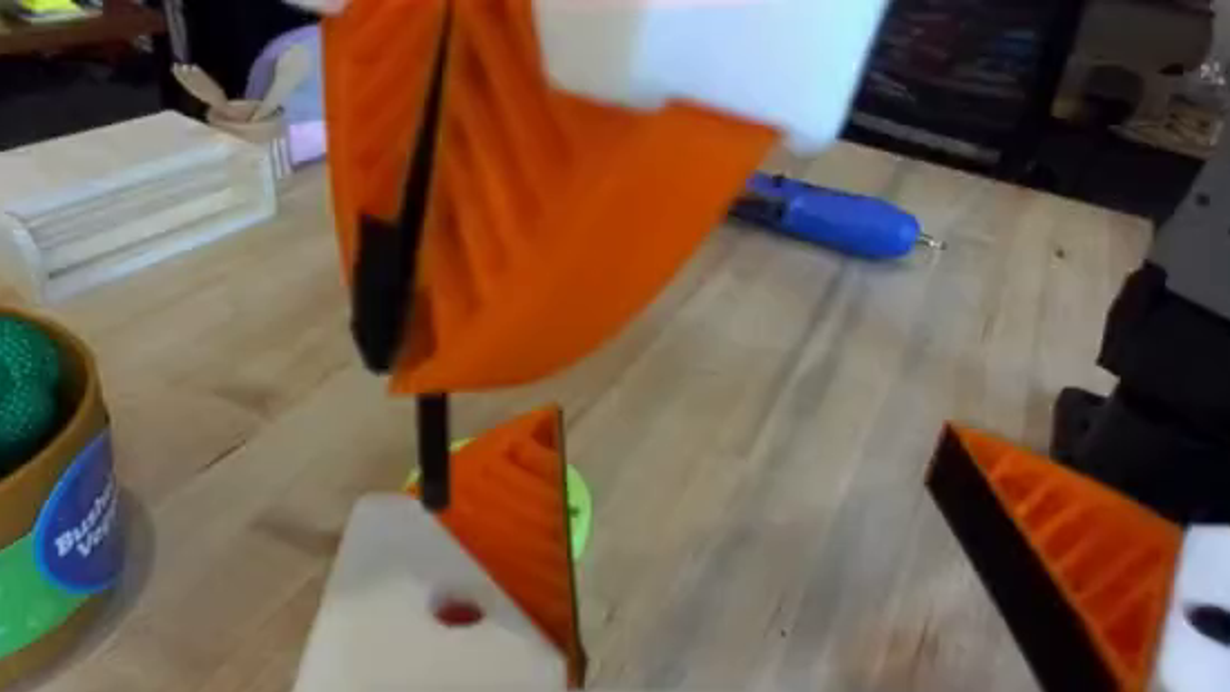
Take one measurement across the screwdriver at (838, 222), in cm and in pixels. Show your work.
Physical size ≈ 4.6 cm
Edges: (832, 249), (845, 193)
Size in pixels = √((845 − 832)² + (249 − 193)²) = 57 px
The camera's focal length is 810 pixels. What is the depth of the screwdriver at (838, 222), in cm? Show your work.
Distance from the camera = focal length × physical size / size in pixels = 810 × 4.6 / 57 = 65.4 cm
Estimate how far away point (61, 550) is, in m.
0.281
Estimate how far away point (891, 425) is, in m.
0.486
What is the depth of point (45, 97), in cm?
274.9
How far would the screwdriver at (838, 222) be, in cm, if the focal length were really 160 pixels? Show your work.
Distance from the camera = focal length × physical size / size in pixels = 160 × 4.6 / 57 = 12.9 cm
